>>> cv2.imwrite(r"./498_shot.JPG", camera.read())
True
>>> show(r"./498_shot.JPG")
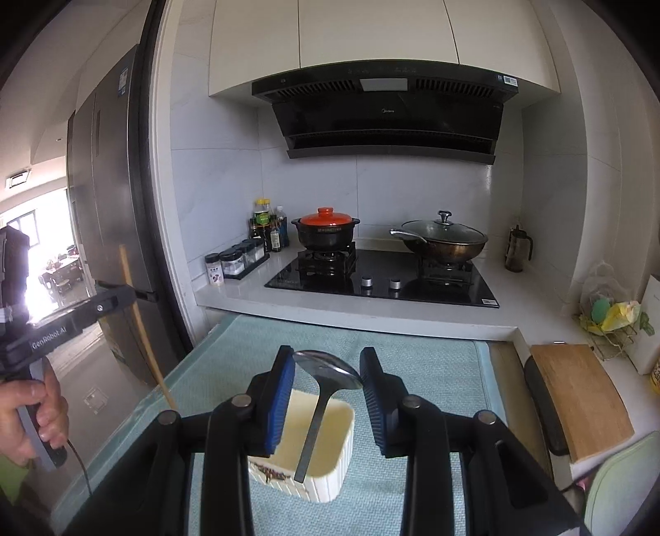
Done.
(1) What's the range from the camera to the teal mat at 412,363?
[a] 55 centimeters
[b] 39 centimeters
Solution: [a]
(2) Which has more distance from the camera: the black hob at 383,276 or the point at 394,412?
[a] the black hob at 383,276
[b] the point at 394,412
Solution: [a]
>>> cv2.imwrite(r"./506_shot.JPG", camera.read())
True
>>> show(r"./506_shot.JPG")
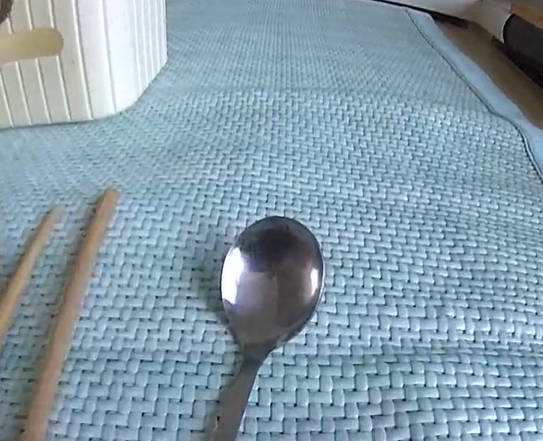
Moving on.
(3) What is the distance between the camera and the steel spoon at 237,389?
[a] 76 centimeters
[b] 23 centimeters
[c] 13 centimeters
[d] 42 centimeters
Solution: [c]
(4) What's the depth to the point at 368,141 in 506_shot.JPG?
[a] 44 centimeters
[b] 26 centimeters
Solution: [b]
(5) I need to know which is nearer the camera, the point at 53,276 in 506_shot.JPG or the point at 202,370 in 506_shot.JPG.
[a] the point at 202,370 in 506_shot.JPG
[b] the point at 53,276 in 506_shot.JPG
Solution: [a]
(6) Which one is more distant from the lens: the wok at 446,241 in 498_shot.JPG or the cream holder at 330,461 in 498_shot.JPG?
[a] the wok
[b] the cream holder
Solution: [a]
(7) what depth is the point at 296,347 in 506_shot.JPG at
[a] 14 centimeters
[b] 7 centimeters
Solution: [a]
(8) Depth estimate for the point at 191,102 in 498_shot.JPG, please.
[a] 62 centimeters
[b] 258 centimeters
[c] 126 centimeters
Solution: [a]
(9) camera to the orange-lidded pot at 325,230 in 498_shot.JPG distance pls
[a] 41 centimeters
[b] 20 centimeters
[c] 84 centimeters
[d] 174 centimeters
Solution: [c]
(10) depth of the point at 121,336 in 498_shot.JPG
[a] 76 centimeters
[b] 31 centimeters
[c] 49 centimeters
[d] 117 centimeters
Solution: [d]
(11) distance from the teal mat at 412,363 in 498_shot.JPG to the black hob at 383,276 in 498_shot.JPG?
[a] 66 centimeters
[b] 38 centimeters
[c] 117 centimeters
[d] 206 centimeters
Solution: [b]
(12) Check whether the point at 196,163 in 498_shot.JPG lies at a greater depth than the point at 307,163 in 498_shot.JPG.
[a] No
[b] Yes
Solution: [a]
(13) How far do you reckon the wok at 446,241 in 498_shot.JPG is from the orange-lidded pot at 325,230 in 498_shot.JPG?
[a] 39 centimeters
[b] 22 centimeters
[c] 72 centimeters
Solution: [a]
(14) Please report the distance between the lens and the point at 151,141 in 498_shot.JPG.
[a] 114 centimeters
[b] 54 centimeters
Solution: [b]
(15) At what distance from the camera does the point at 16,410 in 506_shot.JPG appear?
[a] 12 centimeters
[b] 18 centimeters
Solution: [a]
